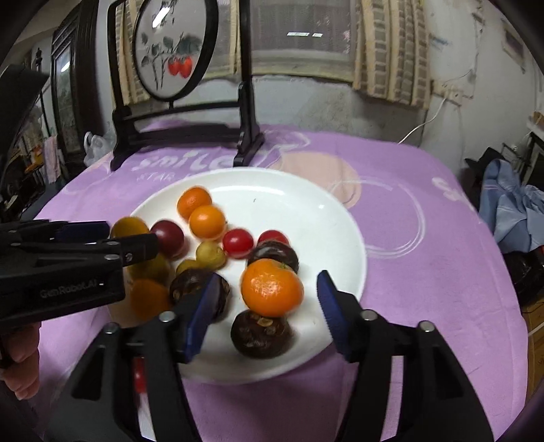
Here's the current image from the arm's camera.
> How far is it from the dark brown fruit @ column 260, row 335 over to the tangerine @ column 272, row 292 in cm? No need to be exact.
3 cm
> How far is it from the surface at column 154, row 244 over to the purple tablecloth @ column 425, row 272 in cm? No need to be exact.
25 cm
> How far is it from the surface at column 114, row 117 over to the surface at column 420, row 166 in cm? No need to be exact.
69 cm
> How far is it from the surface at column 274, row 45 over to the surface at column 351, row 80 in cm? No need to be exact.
38 cm
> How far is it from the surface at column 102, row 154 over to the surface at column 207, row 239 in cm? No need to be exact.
110 cm
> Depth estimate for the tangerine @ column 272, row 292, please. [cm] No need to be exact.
12 cm
